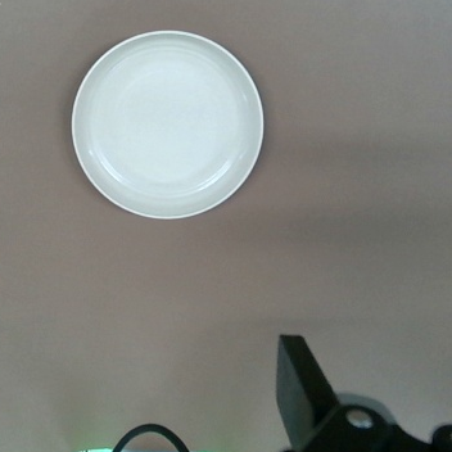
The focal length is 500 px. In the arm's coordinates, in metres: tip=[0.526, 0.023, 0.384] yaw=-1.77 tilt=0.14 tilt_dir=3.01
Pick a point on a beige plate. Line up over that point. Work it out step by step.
Beige plate: pixel (166, 125)
Where the gripper would land: (151, 131)
Error right in the image ≈ 0.016 m
Error up in the image ≈ 0.007 m
Image right, in the arm's axes = (cos(yaw), sin(yaw)) = (cos(-1.77), sin(-1.77)) = (-0.198, -0.980)
Image up, in the arm's axes = (-sin(yaw), cos(yaw)) = (0.980, -0.198)
Move = error right × image right + error up × image up = 0.016 × (-0.198, -0.980) + 0.007 × (0.980, -0.198) = (0.004, -0.017) m
New position = tip + move = (0.526, 0.023) + (0.004, -0.017) = (0.530, 0.006) m
Distance to move = √(0.004² + (-0.017)²) = 0.017 m
Lined up before the move (within 0.02 m)? 0.017 < 0.02, so yes
